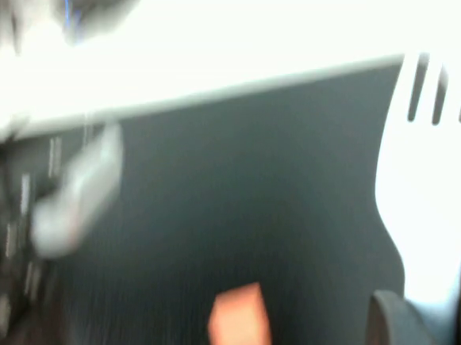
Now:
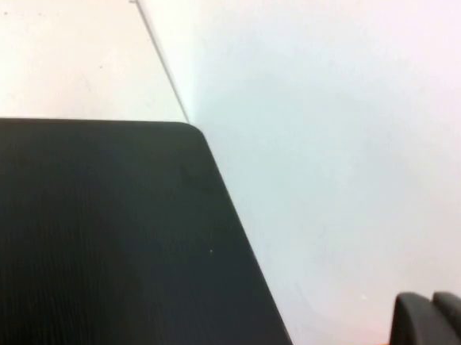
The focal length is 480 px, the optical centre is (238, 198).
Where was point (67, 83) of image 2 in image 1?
[282, 46]
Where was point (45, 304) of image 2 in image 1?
[305, 279]
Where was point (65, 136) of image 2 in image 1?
[290, 102]
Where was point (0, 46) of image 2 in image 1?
[215, 22]
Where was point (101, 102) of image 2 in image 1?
[319, 59]
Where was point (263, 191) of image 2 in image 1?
out of view
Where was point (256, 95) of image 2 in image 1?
out of view
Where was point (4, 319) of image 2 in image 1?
[270, 294]
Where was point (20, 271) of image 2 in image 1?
[275, 246]
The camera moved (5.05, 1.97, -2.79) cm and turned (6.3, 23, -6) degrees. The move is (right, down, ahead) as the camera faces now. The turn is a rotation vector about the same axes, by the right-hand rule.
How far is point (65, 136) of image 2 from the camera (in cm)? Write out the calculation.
In image 1: (290, 102)
Lens distortion: small
With the camera's turn undone = (290, 102) rotated by (-6.3, -23, 6) degrees = (101, 150)
Shift in x = 101 - 65 = 36 px
Pixels from centre = 101 - 238 = -137 px
Depth = (focal length * move right - pixels from centre * move ahead) / shift = (480 * 5.05 - (-137) * (-2.79)) / 36 = (2424 - 382.23) / 36 = 2041.77 / 36 = 56.7 cm
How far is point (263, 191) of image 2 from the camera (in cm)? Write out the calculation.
In image 1: out of view, so can't triangulate
Estimated depth ≈ 50.7 cm
